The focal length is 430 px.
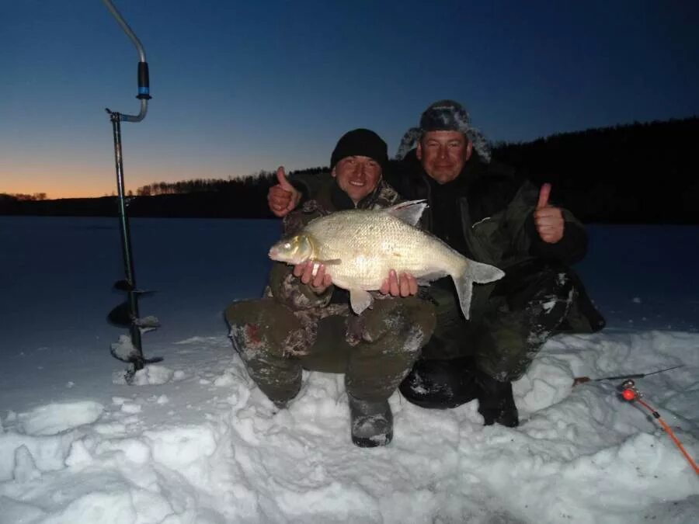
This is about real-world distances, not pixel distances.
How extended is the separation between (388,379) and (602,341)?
251 cm

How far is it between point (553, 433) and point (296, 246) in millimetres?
2086

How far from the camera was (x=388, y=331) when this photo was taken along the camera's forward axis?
281 centimetres

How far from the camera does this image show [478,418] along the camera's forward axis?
306 cm

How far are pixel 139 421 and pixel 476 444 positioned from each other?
2.03m

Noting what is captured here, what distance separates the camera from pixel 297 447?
265 centimetres

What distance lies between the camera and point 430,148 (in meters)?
3.68

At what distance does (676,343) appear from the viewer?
4.10m

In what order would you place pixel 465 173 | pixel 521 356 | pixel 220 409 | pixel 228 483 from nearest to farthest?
pixel 228 483 → pixel 220 409 → pixel 521 356 → pixel 465 173

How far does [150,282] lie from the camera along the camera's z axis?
26.6ft

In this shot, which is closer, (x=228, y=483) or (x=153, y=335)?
(x=228, y=483)

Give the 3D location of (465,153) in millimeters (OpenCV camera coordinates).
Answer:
(996, -933, 3719)

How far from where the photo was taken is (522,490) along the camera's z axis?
97.0 inches

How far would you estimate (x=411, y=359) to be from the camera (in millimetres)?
2885

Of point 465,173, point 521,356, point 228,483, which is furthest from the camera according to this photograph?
point 465,173

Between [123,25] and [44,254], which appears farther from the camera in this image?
[44,254]

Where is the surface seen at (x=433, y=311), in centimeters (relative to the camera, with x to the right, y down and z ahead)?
(58, 34, 299)

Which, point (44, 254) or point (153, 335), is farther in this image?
point (44, 254)

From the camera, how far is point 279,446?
262 centimetres

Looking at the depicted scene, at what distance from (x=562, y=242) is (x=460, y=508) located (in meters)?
1.95

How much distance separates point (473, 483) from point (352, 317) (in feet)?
4.12

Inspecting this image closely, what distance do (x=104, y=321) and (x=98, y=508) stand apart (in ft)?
12.0

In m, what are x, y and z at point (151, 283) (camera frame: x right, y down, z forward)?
(-3.65, 0.40, 8.00)
